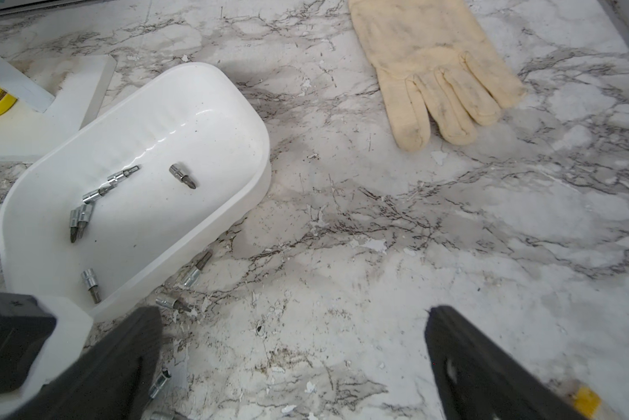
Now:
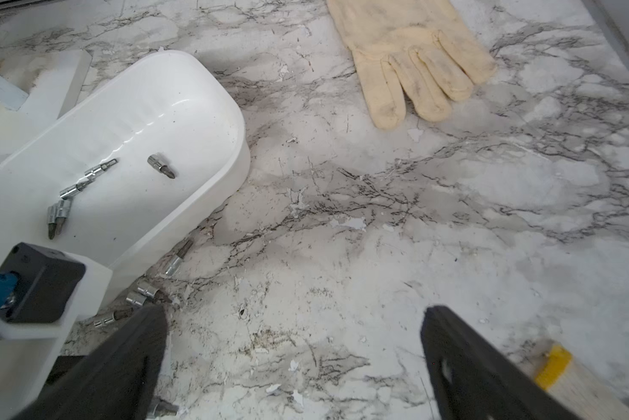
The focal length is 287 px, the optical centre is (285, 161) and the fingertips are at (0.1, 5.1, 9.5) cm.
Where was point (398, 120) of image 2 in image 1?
[422, 142]
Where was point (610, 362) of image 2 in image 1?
out of view
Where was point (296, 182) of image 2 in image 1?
[317, 199]
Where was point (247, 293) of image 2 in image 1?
[264, 309]
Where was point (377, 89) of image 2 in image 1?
[401, 109]
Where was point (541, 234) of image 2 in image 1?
[569, 268]
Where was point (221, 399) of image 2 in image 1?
[236, 416]
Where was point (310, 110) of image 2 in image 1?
[332, 126]
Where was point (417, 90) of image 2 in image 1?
[443, 112]
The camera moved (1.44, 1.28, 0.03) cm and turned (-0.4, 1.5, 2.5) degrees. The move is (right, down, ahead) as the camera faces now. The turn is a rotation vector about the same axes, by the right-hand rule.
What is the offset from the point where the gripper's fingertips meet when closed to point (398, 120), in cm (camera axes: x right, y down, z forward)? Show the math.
Same point in image 1: (422, 142)
Lens distortion: small
Without the rotation = (422, 142) rotated by (0.4, -1.5, -2.5) degrees = (412, 134)
Parallax in x = 412 − 398 = 14 px
Pixels from centre = 412 − 285 = 127 px
Depth = (focal length × move right − pixels from centre × move ahead) ÷ parallax = (287 × 1.44 − 127 × 0.03) ÷ 14 = (413.28 − 3.81) ÷ 14 = 409.47 ÷ 14 = 29.2 cm
Right of the camera ≈ 11.4 cm
Down from the camera ≈ -3.9 cm
From the fingertips = (right, down, depth) − fingertips = (11.4, -3.9, 29.2) − (0.1, 5.1, 9.5) = (11.3, -9.0, 19.7) cm
Between the fingers? no
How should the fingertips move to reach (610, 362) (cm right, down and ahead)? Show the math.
Same point in image 1: out of view, so can't triangulate
Depth by eye ≈ 20.3 cm
Right of the camera ≈ 23.0 cm
Down from the camera ≈ 13.3 cm
From the fingertips = (right, down, depth) − fingertips = (23.0, 13.3, 20.3) − (0.1, 5.1, 9.5) = (22.9, 8.2, 10.8) cm
Between the fingers? no
